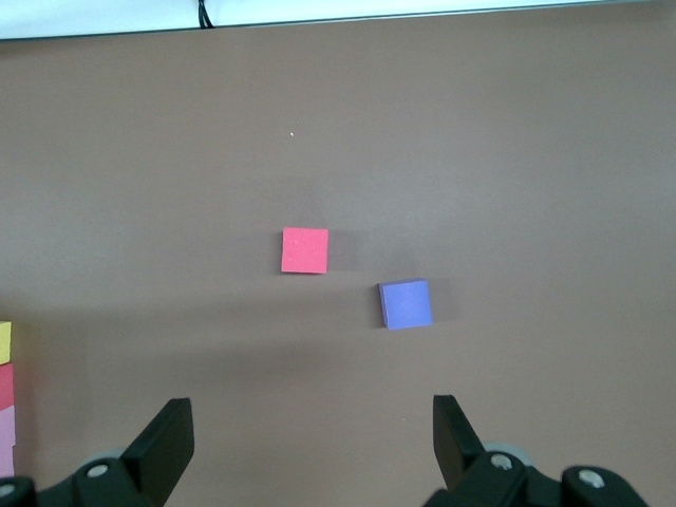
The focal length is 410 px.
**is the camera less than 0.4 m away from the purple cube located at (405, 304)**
no

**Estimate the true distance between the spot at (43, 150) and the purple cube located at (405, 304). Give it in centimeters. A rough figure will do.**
about 57 cm

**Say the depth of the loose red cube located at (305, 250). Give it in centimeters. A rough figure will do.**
about 54 cm

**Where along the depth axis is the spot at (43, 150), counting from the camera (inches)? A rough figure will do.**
about 24 in

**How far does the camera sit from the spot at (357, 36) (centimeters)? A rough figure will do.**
about 60 cm

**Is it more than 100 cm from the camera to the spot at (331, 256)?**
no

